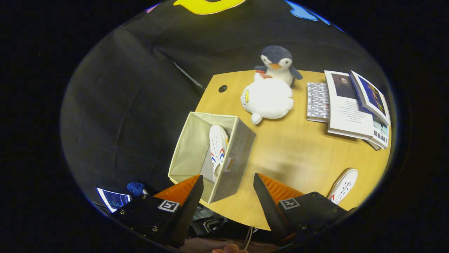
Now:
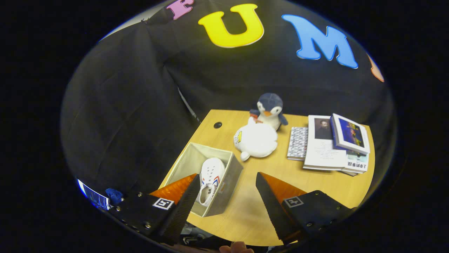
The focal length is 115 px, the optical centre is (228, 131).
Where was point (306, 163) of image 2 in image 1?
[330, 126]
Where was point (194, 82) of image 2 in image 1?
[188, 52]
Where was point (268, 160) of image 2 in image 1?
[285, 122]
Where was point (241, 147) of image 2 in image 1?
[250, 108]
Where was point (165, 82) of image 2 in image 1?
[159, 60]
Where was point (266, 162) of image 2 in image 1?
[282, 125]
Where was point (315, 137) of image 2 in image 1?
[337, 94]
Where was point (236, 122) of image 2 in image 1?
[243, 82]
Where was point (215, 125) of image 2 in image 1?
[220, 90]
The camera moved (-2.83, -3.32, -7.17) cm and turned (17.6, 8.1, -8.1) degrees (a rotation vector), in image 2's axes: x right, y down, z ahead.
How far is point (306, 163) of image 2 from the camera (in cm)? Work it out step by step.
Same point in image 1: (330, 126)
Lens distortion: too large to triangulate
Depth ≈ 30.2 cm
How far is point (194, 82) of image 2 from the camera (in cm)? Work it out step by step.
Same point in image 1: (188, 52)
Lens distortion: too large to triangulate
Depth ≈ 74.8 cm
